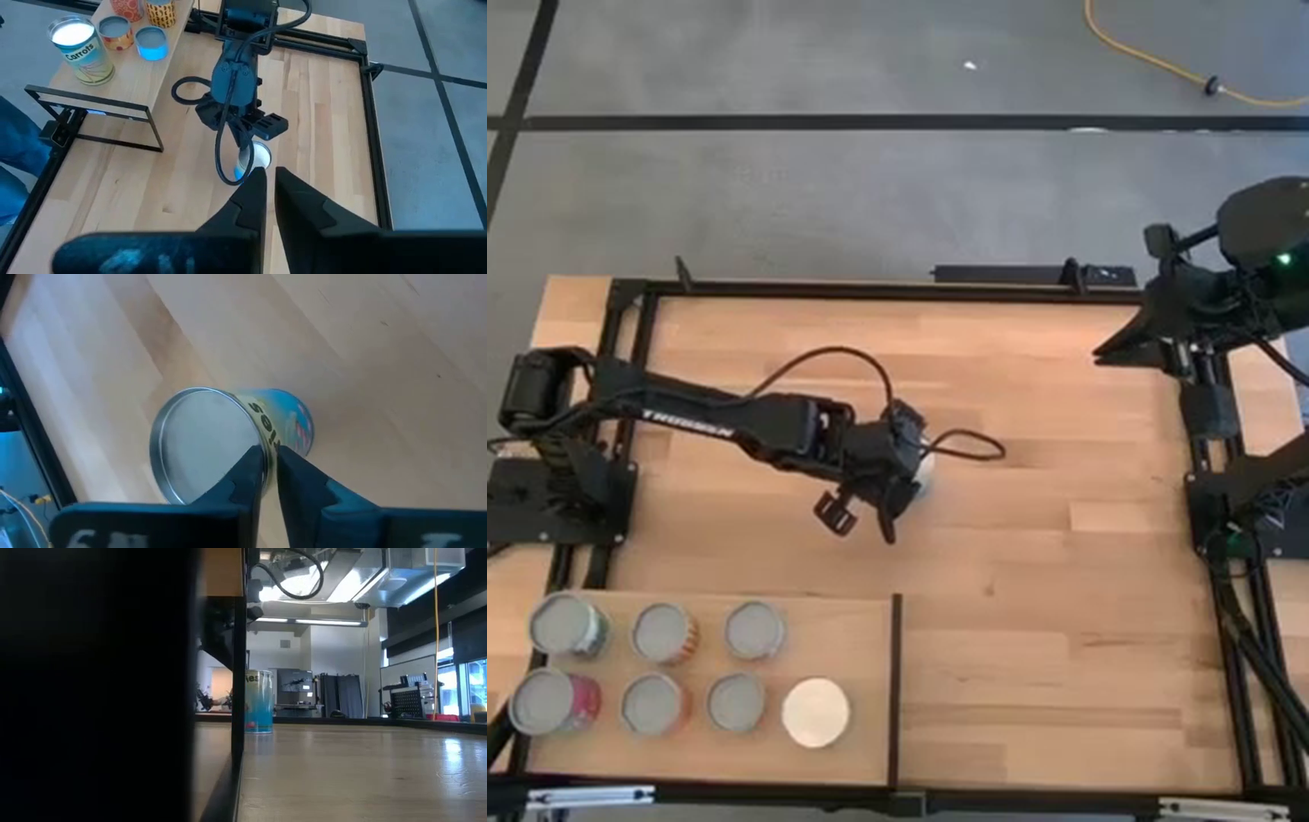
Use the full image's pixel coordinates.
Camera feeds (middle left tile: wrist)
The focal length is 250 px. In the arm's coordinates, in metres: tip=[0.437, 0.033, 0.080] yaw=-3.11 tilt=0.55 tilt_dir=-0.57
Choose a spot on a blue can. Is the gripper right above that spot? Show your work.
Blue can: pixel (227, 445)
Where the gripper would land: (300, 438)
Offset right in the picture ≈ -0.016 m
Offset up in the picture ≈ 0.005 m (measured in the arm's xy plane; from this camera angle, the point appears below the landing spot)
Picture right, in the arm's axes = (cos(yaw), sin(yaw)) = (cos(-3.11), sin(-3.11)) = (-1.000, -0.032)
Picture up, in the arm's axes = (-sin(yaw), cos(yaw)) = (0.032, -1.000)
Move = offset right × picture right + offset up × picture up = -0.016 × (-1.000, -0.032) + 0.005 × (0.032, -1.000) = (0.016, -0.004) m
New position = tip + move = (0.437, 0.033) + (0.016, -0.004) = (0.453, 0.029) m
Distance to move = √(0.016² + (-0.004)²) = 0.016 m
Lined up (within 0.02 m)? 0.016 < 0.02, so yes
